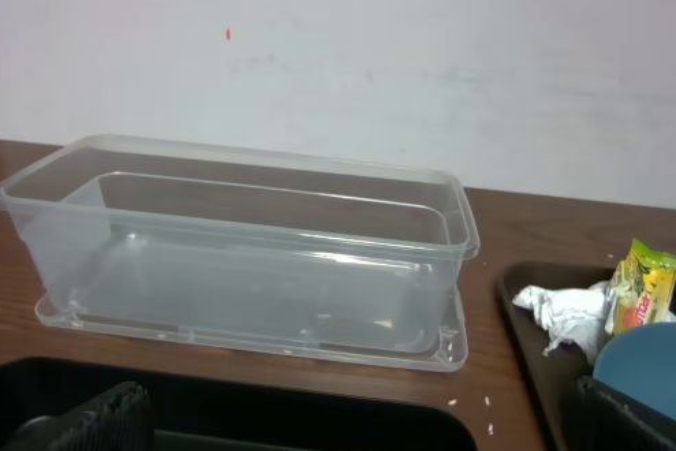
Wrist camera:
distance left right from fingers to the tub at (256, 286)?
left: 68 mm
With 500 mm more along my pointing direction, would I still be short of the tub? Return a boolean.
false
